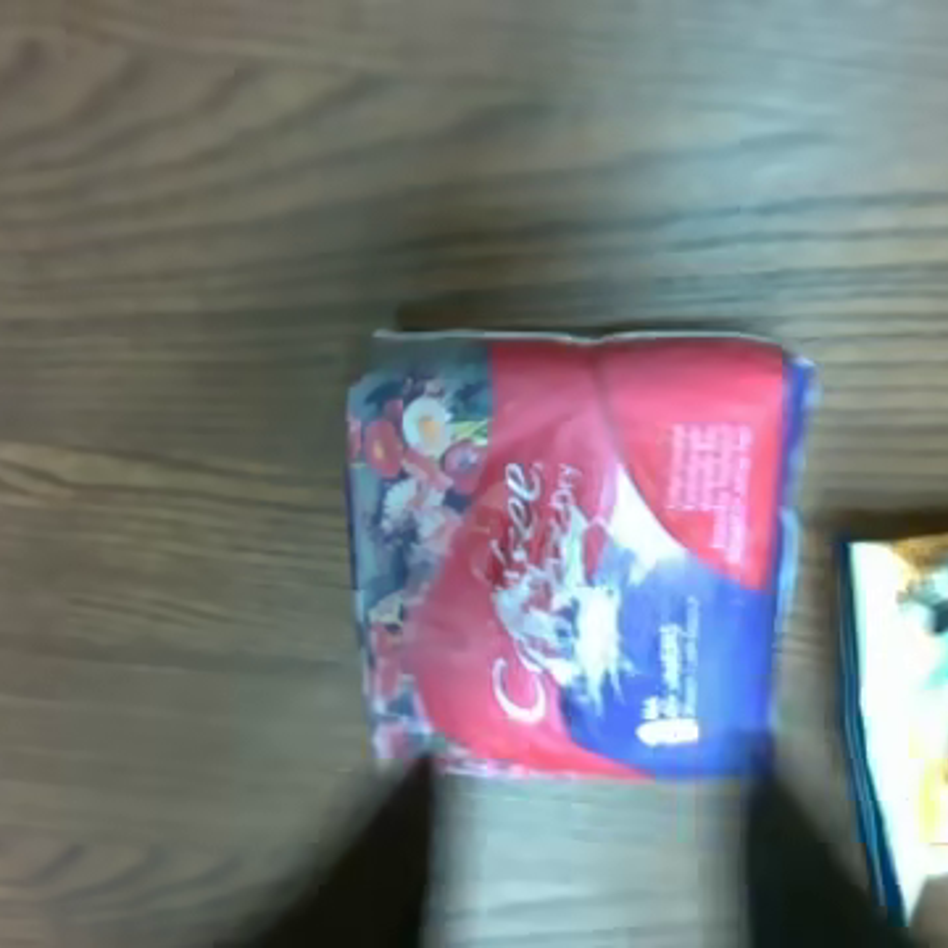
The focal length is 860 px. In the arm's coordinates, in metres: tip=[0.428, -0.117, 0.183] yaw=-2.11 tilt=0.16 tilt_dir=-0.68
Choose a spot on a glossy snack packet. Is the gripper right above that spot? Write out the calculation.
Glossy snack packet: pixel (575, 464)
Going straight down, the gripper lands at: (560, 456)
Error right in the picture ≈ 0.004 m
Error up in the picture ≈ -0.002 m
Picture right, in the arm's axes = (cos(yaw), sin(yaw)) = (cos(-2.11), sin(-2.11)) = (-0.513, -0.858)
Picture up, in the arm's axes = (-sin(yaw), cos(yaw)) = (0.858, -0.513)
Move = error right × picture right + error up × picture up = 0.004 × (-0.513, -0.858) + (-0.002) × (0.858, -0.513) = (-0.004, -0.002) m
Goal = tip + move = (0.428, -0.117) + (-0.004, -0.002) = (0.424, -0.119) m
Distance to move = √((-0.004)² + (-0.002)²) = 0.004 m
Lined up (within 0.02 m)? 0.004 < 0.02, so yes
